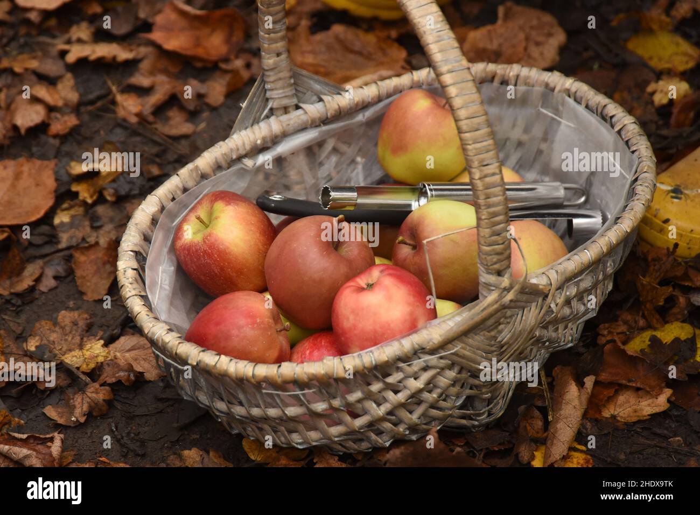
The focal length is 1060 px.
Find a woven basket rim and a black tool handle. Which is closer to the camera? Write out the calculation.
Woven basket rim: pixel (445, 323), depth ≈ 60.6 cm
Black tool handle: pixel (315, 209), depth ≈ 71.5 cm
Comparison: 60.6 < 71.5
Closer: woven basket rim
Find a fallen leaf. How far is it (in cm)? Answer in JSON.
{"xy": [345, 53], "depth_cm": 96.8}
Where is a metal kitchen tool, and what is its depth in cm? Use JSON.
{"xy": [396, 217], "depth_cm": 72.2}
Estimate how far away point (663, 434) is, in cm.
68.1
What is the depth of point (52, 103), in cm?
93.3
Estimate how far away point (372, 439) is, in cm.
63.6
